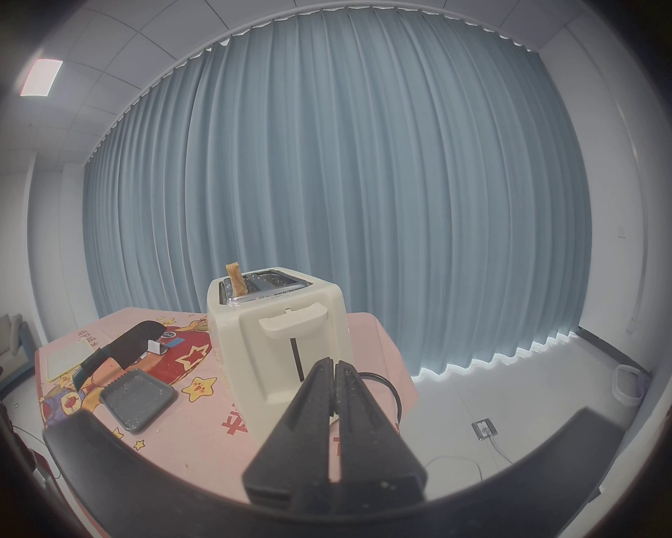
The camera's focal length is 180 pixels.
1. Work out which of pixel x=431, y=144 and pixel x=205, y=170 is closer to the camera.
Pixel x=431, y=144.
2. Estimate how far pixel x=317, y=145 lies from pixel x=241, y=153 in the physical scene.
45.2cm.
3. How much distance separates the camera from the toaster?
12.8cm.
